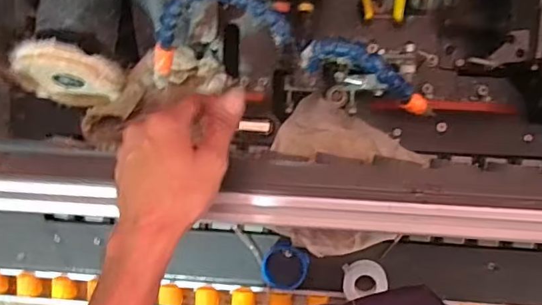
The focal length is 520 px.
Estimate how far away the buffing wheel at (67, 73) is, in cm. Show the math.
Edge pixels: (9, 56), (120, 93)
True size ≈ 12.0 cm
Size in the image = √((120 − 9)² + (93 − 56)²) = 117 px
Distance from the camera = focal length × true size ÷ size in the image = 520 × 12.0 ÷ 117 = 53.3 cm
